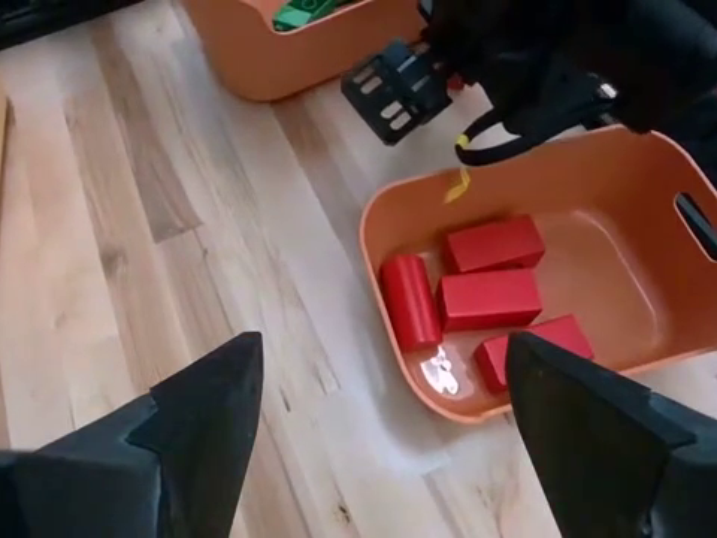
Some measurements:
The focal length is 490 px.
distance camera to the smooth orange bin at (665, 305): 318 millimetres.
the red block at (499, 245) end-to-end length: 65 millimetres.
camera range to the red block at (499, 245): 325 millimetres.
